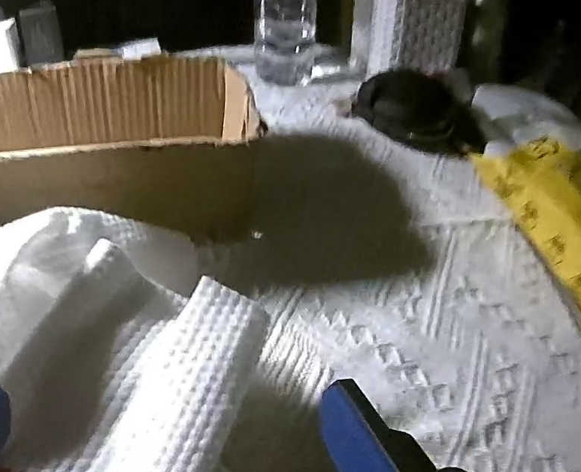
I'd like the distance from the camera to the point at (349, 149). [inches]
14.3 in
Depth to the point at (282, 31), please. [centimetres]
41.6 cm
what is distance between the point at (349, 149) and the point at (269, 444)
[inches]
9.7 in
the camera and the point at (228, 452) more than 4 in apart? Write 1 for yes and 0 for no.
1
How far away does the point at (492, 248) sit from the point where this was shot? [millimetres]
293 mm
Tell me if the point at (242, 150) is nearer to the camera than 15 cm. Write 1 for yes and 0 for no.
0
